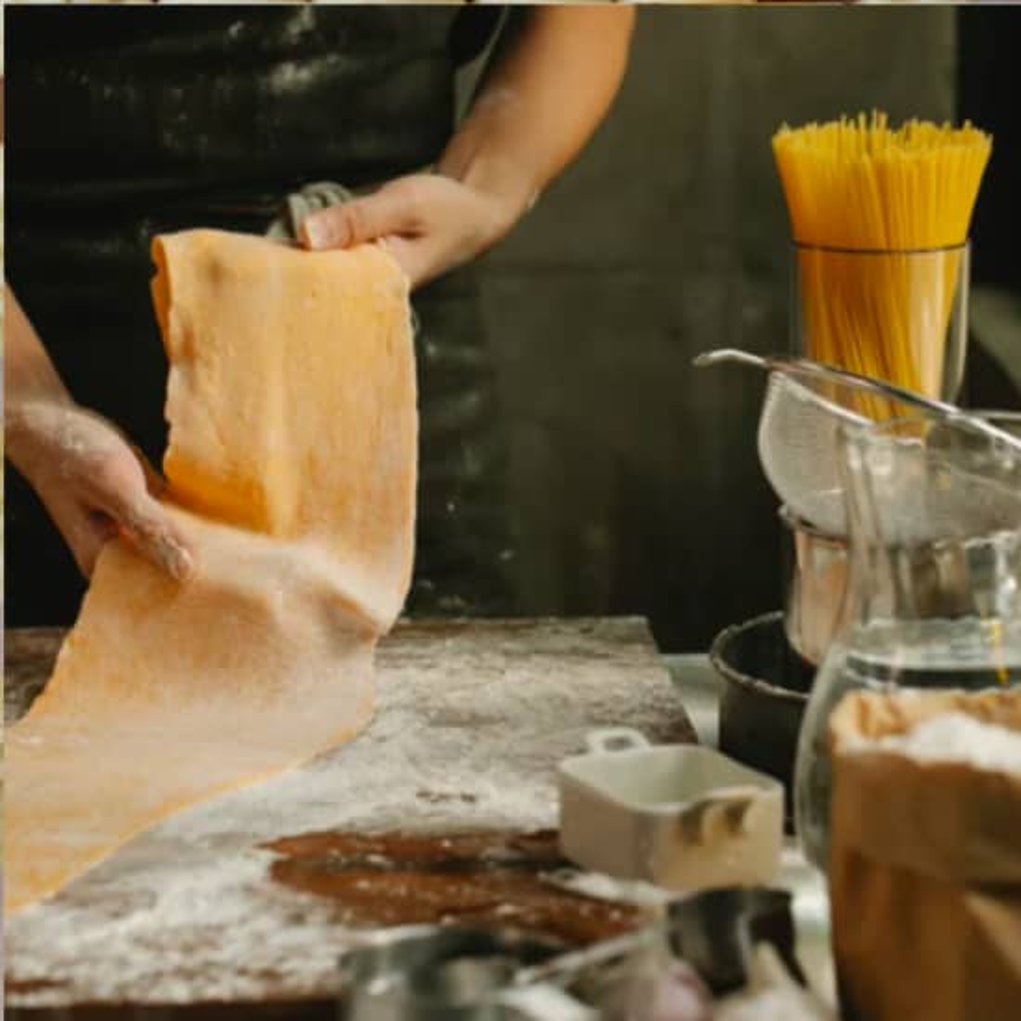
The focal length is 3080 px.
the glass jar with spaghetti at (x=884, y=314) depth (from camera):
1.830 meters
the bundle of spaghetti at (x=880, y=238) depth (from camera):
1.813 meters
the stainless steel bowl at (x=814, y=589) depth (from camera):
1.766 meters
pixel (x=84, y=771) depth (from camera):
1.789 meters
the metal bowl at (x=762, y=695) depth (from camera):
1.746 meters
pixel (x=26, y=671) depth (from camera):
1.993 meters
